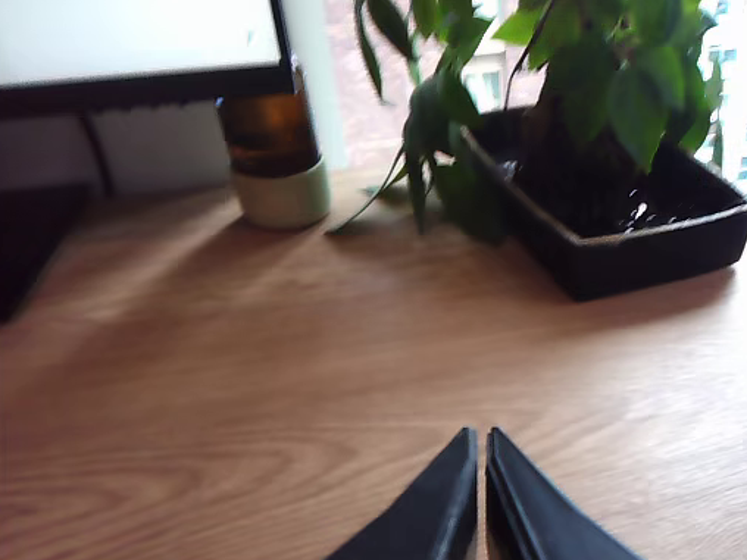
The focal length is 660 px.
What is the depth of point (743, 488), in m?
0.260
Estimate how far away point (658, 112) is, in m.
0.375
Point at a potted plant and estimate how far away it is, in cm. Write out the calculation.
Position in the image: (593, 174)
Edges: (404, 133), (719, 96)
Size in pixels = √((719 - 404)² + (133 - 96)²) = 317 px
Actual size ≈ 21.2 cm
Distance from the camera = focal length · actual size / size in pixels = 660 · 21.2 / 317 = 44.1 cm
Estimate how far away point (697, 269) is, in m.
0.382
